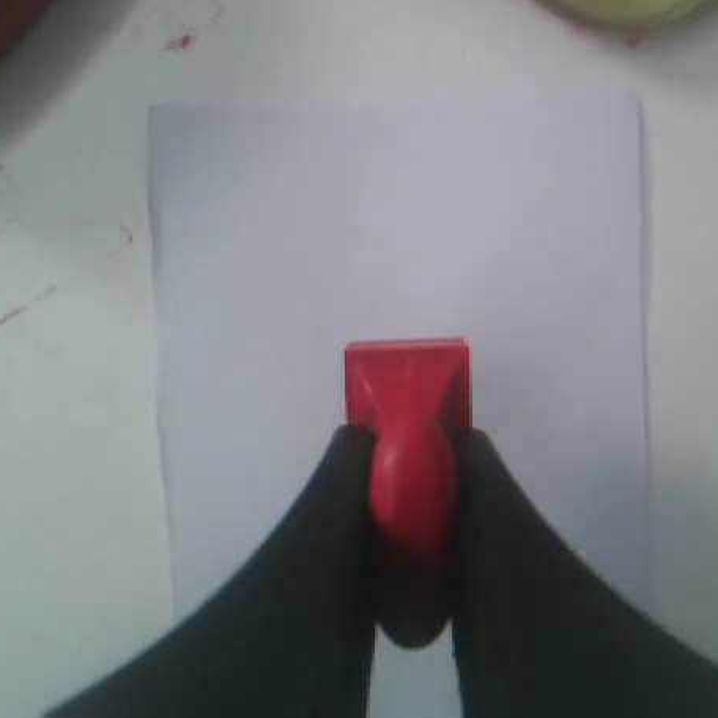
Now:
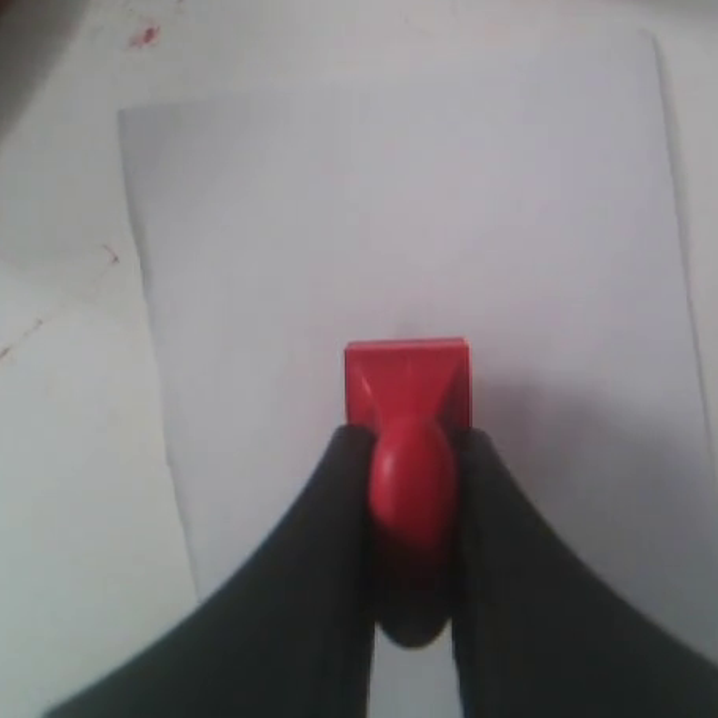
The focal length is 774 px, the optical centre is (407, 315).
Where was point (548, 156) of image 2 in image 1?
[534, 194]
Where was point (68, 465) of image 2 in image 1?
[63, 423]
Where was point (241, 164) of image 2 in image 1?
[256, 167]
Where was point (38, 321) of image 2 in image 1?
[51, 289]
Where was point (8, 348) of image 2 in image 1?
[21, 310]
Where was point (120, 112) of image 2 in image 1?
[150, 107]
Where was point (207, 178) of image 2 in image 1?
[223, 176]
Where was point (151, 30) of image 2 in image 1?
[188, 37]
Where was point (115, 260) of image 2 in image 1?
[130, 241]
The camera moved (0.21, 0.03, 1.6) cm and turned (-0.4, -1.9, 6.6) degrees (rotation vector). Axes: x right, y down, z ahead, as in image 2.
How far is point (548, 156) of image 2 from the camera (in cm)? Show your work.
In image 1: (534, 194)
Lens distortion: small
Without the rotation = (534, 194) rotated by (0.4, 1.9, -6.6) degrees = (545, 172)
Disparity in y = 172 − 156 = 16 px
Pixels from centre = 172 − 315 = -143 px
Depth = (focal length × move down − pixels from centre × move ahead) ÷ disparity = (774 × 0.03 − (-143) × 1.6) ÷ 16 = (23.22 − (-228.8)) ÷ 16 = 252.02 ÷ 16 = 15.8 cm
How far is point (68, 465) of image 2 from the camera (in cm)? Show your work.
In image 1: (63, 423)
Lens distortion: small
Without the rotation = (63, 423) rotated by (0.4, 1.9, -6.6) degrees = (108, 453)
Disparity in x = 108 − 68 = 40 px
Pixels from centre = 108 − 407 = -299 px
Depth = (focal length × move right − pixels from centre × move ahead) ÷ disparity = (774 × 0.21 − (-299) × 1.6) ÷ 40 = (162.54 − (-478.4)) ÷ 40 = 640.94 ÷ 40 = 16.0 cm
